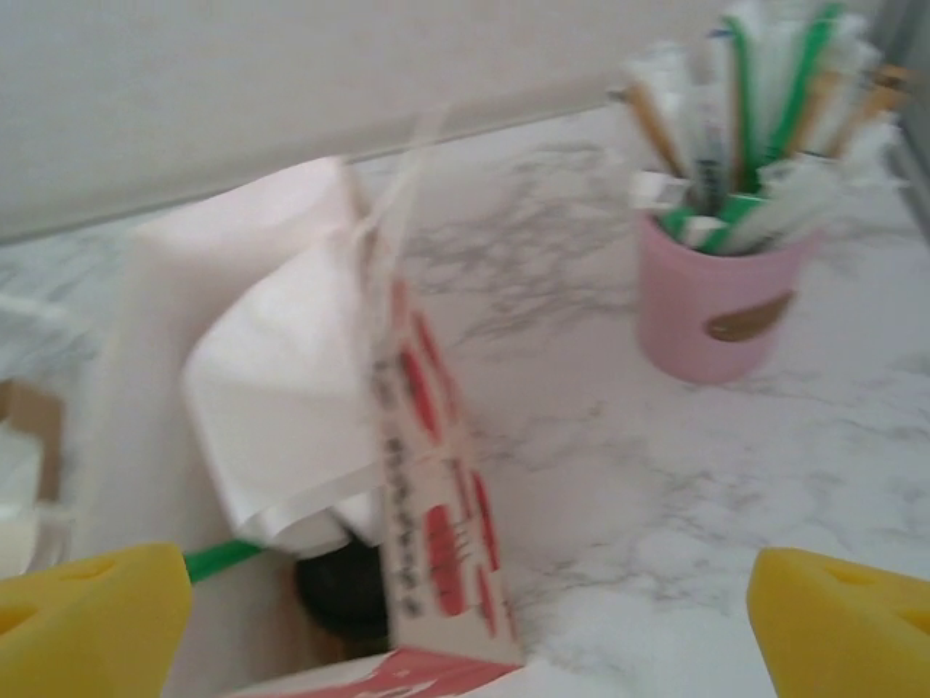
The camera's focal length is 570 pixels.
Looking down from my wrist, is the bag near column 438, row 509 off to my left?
Yes
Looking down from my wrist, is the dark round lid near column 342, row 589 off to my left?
Yes
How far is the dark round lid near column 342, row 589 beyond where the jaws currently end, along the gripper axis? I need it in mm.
About 143 mm
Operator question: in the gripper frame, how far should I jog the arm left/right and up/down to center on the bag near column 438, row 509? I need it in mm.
Left by 14 mm, down by 94 mm
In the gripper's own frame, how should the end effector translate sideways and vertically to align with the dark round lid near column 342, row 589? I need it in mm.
Left by 64 mm, down by 158 mm
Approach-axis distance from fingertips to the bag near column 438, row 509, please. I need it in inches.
About 5.1 in
